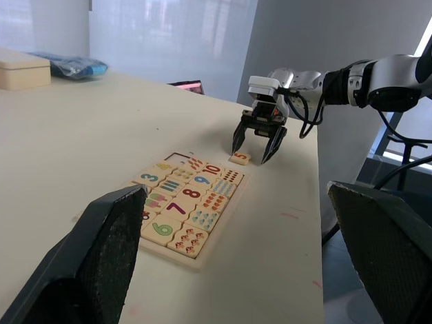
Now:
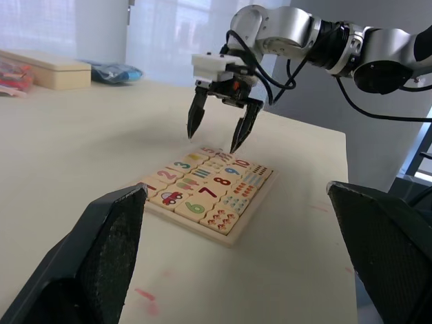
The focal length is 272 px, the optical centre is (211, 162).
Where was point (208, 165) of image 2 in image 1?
[177, 174]
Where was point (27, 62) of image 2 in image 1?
out of view
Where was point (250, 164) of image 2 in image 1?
[221, 169]
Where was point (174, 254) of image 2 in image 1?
[140, 288]
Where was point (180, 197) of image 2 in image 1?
[147, 217]
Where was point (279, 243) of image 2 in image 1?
[249, 262]
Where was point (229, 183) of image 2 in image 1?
[198, 194]
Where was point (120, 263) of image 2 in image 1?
on the gripper
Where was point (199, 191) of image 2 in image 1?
[167, 208]
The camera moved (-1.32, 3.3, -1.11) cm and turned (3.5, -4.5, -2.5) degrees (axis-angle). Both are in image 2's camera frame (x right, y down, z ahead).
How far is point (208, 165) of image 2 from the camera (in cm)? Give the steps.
Same point in image 1: (177, 174)
Lens distortion: small
Corrected for the turn = (177, 174) rotated by (-3.5, 4.5, 2.5) degrees = (198, 190)
Parallax in y = 190 - 165 = 25 px
Pixels from centre = 190 - 162 = 28 px
Depth = (focal length × move down - pixels from centre × move ahead) / parallax = (272 × 3.3 - 28 × (-1.11)) / 25 = (897.6 - (-31.08)) / 25 = 928.68 / 25 = 37.1 cm
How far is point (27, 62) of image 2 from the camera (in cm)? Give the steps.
Same point in image 1: out of view, so can't triangulate
Depth ≈ 60.2 cm
